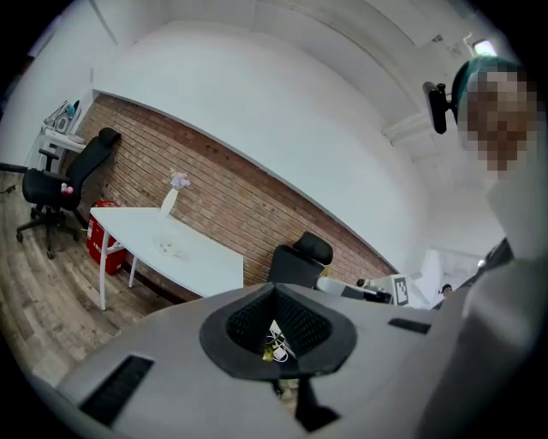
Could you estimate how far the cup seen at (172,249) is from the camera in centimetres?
46.8 cm
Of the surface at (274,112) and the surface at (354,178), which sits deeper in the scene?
The surface at (354,178)
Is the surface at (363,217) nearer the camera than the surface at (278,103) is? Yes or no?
No
